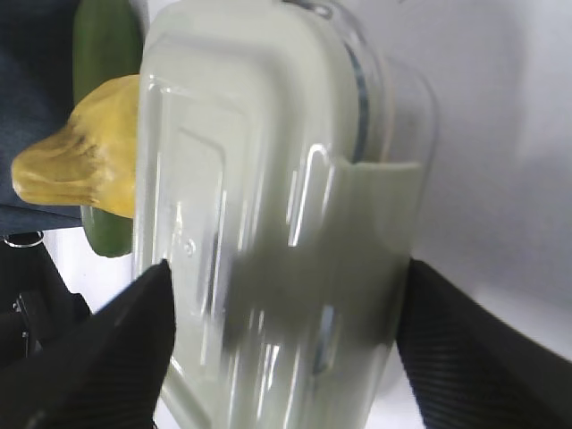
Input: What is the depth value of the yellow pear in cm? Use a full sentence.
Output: The camera is separated from the yellow pear by 20.2 centimeters.
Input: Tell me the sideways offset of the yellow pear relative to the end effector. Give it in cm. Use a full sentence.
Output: Taken left-right from the claw, the yellow pear is located 9.0 centimeters left.
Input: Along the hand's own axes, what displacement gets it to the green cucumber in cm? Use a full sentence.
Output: From the current fingertip position, the green cucumber is reached by moving 10.3 centimeters left, 5.0 centimeters up and 18.9 centimeters forward.
